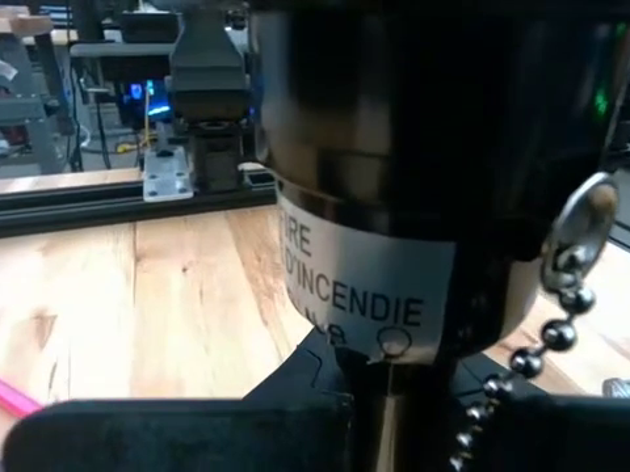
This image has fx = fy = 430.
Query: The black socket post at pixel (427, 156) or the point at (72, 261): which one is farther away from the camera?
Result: The point at (72, 261).
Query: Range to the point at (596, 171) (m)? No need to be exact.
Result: 0.06m.
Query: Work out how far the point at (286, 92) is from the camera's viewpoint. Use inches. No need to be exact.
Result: 2in.
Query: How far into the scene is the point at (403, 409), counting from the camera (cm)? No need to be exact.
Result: 7cm.
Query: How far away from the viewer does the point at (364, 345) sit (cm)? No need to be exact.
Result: 6cm.
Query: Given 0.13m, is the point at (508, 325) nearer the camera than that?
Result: Yes.
